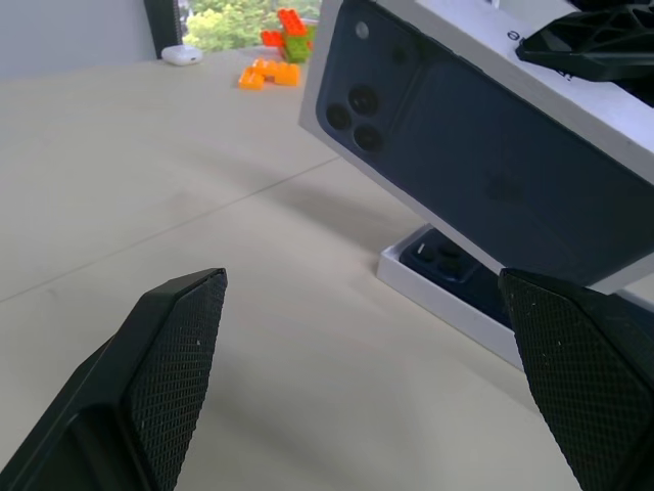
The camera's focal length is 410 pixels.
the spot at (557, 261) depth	171 mm
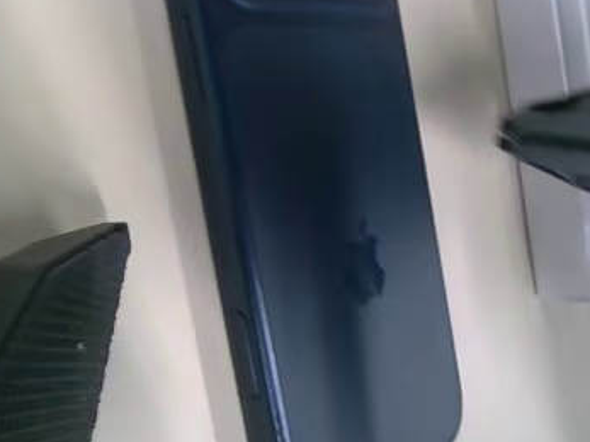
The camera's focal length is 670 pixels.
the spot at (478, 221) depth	230 mm
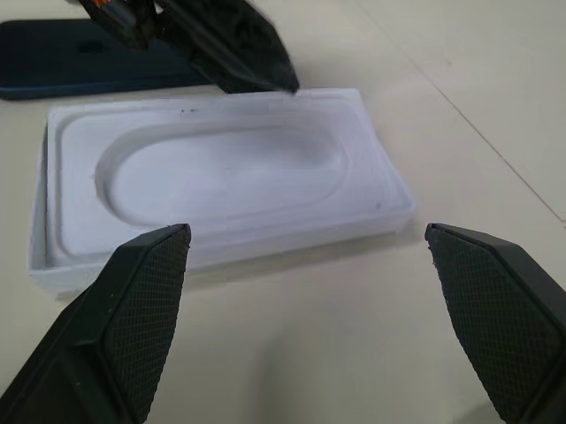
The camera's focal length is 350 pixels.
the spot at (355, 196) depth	193 mm
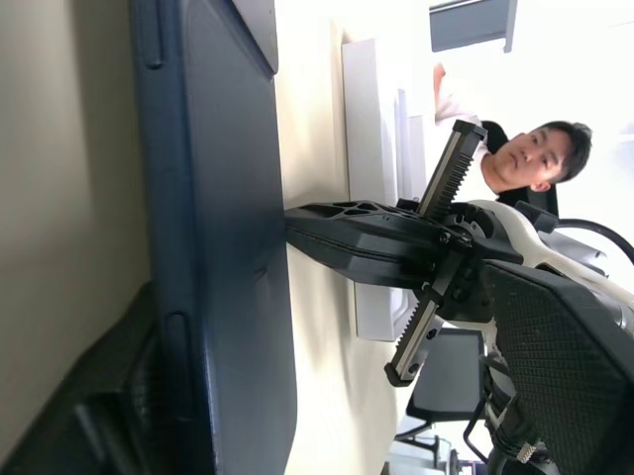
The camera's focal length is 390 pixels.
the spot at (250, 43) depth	104 mm
